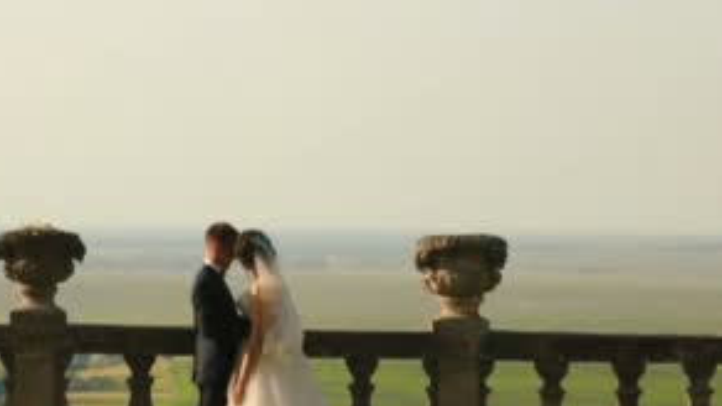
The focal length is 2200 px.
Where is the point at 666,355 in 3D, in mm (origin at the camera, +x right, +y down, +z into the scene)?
(1939, 967, 14042)

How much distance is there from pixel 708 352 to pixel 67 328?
4070 millimetres

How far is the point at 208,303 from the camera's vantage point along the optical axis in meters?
13.6

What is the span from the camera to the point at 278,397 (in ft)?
44.7

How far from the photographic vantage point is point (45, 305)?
14072 millimetres

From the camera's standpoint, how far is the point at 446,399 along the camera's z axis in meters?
14.0

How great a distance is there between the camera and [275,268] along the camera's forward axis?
44.4 feet

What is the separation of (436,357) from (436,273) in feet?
1.76

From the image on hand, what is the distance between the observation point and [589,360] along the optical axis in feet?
45.8

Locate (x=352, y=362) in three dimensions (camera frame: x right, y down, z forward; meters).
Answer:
(-0.06, 1.03, 14.16)

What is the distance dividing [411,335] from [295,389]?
837 millimetres

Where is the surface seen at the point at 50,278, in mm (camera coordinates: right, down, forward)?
(-1997, 485, 14101)

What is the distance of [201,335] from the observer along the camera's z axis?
13698 millimetres

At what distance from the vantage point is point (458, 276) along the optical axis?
45.8 ft

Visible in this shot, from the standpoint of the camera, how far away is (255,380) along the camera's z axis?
44.9ft

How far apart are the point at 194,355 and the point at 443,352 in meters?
1.63
